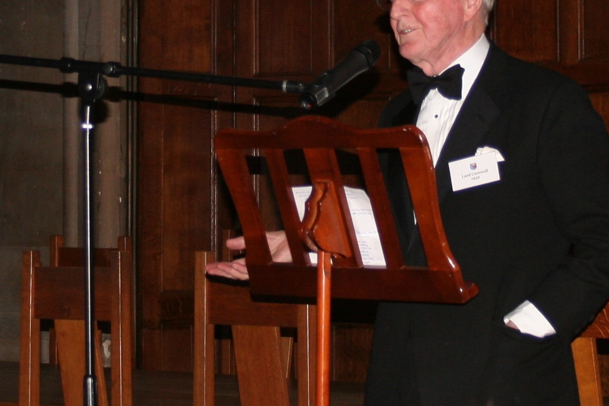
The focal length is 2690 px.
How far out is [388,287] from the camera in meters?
4.11

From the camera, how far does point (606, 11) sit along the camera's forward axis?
10814 millimetres

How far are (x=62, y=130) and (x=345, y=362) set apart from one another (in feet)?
5.23

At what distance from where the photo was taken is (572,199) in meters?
4.65

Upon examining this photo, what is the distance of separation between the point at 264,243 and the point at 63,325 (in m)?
2.45

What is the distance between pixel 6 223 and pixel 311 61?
1532 mm

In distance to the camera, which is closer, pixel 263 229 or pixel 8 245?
pixel 263 229

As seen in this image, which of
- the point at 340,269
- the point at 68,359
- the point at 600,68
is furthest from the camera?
the point at 600,68

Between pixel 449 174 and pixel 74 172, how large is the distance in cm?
681

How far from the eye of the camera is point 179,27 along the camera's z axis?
468 inches

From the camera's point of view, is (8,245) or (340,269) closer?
(340,269)

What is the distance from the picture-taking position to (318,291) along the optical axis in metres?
4.10

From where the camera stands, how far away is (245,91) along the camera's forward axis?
1209 cm

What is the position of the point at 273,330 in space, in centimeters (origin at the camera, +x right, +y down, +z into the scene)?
(-7, 30, 621)

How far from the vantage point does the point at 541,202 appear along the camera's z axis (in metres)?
4.78

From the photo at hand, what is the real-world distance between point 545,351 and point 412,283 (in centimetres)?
68

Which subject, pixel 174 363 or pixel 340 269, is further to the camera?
pixel 174 363

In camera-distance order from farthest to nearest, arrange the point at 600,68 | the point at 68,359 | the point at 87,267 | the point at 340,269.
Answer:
the point at 600,68
the point at 68,359
the point at 87,267
the point at 340,269

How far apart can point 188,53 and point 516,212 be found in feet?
23.9

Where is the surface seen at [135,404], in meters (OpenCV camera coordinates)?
(-0.46, 0.55, 7.29)

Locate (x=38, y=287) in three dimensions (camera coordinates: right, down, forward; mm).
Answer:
(-675, 216, 6818)

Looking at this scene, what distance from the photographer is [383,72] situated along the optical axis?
11638mm

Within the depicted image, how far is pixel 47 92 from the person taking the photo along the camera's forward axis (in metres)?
11.7
